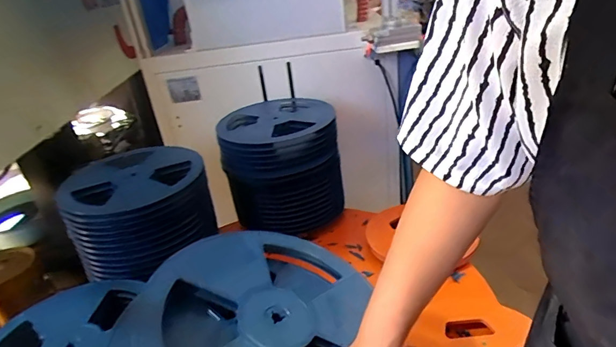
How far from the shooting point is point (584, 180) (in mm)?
215

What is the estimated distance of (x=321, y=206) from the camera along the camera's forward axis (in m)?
1.098

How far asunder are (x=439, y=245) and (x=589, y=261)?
0.183 meters

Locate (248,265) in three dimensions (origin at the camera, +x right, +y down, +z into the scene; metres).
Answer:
(-0.083, 0.128, 0.578)

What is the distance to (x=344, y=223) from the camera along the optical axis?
1.164 m

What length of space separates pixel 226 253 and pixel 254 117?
60.9 cm

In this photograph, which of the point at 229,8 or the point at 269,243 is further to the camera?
the point at 229,8

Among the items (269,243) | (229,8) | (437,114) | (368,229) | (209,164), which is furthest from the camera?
(209,164)

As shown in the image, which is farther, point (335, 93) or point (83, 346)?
point (335, 93)

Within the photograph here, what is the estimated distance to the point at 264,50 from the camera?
1.252 metres

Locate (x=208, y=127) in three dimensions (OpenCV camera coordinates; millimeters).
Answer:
(-331, -154, 1372)

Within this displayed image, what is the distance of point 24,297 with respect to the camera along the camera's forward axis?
1536 millimetres

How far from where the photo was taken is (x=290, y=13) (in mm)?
1498

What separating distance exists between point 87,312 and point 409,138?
0.666 meters

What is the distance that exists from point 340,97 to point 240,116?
1.097 ft

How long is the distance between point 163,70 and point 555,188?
1204 mm

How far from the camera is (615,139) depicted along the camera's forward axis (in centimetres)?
19.0

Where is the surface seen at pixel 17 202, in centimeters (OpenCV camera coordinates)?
(-134.2, 13.3, 191.0)

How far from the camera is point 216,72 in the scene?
1254mm

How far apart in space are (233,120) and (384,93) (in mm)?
507

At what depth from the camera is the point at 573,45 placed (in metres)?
0.210

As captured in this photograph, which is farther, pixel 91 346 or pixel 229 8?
pixel 229 8

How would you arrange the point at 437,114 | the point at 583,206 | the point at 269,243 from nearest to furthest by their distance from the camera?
the point at 583,206 < the point at 437,114 < the point at 269,243
